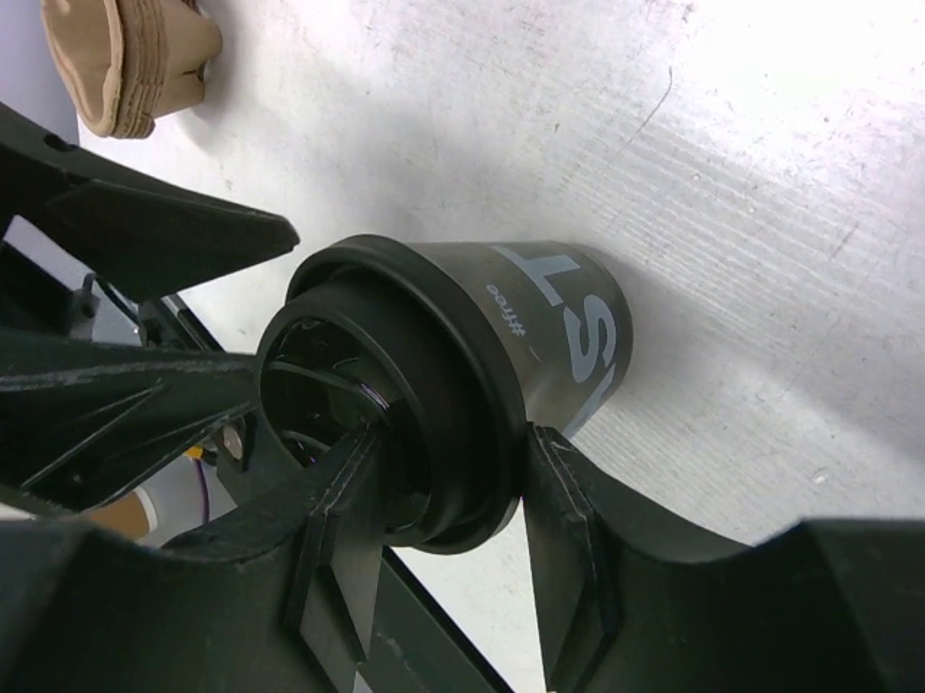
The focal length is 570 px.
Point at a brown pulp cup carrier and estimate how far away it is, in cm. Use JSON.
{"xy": [130, 57], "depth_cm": 29.2}
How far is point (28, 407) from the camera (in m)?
0.152
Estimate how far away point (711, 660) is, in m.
0.053
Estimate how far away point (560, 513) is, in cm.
9.8
